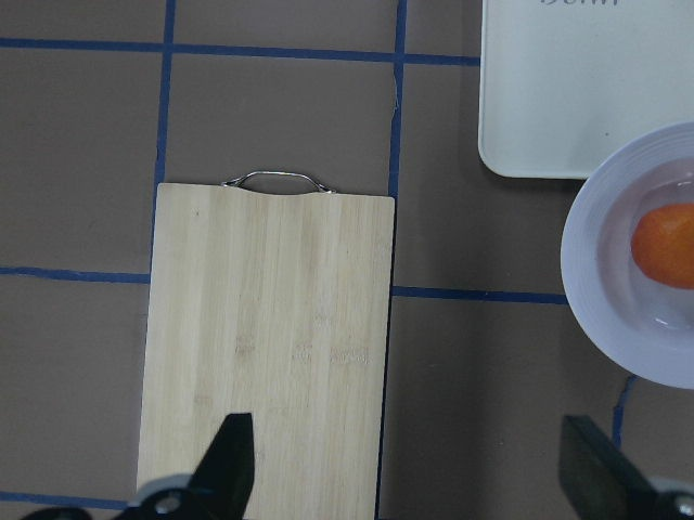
If I drew a straight line from the surface at (121,485) to the surface at (310,154), how long would it be? (Unit: centimeters) A rough figure will do. Just the number.
Answer:
40
What's the camera depth reading for the surface at (310,154)? (Unit: centimeters) A rough figure will do. Just the number.
Answer:
52
For my depth test, please say which of the surface at (672,171) and the surface at (121,485) is the farther object.
Answer:
surface at (121,485)
Give me the direct distance from the surface at (541,416) to the surface at (422,124). (Unit: centimeters) A rough figure will do. Just the number.
Answer:
32
The surface at (604,374) closer than 70 cm to the lens? Yes or no?
Answer:
yes
How far from the camera would you say the surface at (541,416) is? (Unit: centimeters) A rough figure will do. Just the number.
Answer:
51
